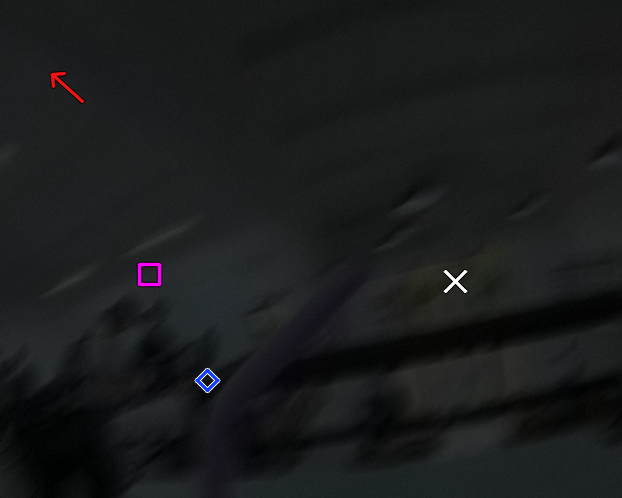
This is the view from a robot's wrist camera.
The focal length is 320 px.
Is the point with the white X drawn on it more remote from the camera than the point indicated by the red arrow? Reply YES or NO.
YES
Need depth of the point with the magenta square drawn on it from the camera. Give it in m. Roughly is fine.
Maybe 5.4 m.
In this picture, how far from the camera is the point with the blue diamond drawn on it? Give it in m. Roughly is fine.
The point with the blue diamond drawn on it sits about 0.9 m away.
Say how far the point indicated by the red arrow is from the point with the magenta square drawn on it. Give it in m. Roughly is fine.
Roughly 3.8 m in a straight line.
